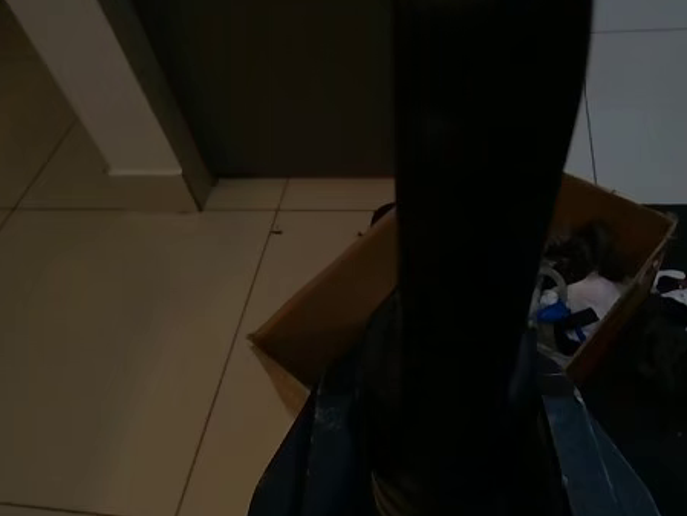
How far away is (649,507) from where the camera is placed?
0.202ft

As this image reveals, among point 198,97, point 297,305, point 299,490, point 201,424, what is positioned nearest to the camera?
point 299,490

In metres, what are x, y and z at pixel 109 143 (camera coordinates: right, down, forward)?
(-0.356, -0.175, 0.966)

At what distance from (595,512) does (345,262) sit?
1.835 feet

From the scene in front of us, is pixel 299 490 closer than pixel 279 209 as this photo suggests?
Yes

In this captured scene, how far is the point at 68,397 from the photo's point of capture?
85.4 cm

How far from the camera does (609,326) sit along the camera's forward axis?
554 millimetres

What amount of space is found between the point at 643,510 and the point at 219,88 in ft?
3.023

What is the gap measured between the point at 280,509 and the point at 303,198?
892 millimetres

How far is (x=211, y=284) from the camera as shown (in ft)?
2.920

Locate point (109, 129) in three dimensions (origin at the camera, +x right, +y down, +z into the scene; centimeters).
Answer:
(-34.9, -19.2, 94.8)

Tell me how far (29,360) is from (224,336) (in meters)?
0.286

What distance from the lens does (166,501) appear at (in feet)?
2.469

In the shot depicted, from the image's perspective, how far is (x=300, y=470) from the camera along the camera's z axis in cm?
7.1

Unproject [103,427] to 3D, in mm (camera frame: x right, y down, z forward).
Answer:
(-320, 228, 826)

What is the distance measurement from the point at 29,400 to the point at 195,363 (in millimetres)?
241

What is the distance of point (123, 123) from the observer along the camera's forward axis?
93.3cm

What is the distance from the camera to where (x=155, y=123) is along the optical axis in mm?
919

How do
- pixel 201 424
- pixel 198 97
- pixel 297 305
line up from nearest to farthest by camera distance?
pixel 297 305 → pixel 201 424 → pixel 198 97

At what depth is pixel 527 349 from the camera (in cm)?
7.0

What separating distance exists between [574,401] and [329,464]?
3.1 cm

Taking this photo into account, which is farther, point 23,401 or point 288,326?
point 23,401

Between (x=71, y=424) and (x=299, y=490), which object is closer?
(x=299, y=490)
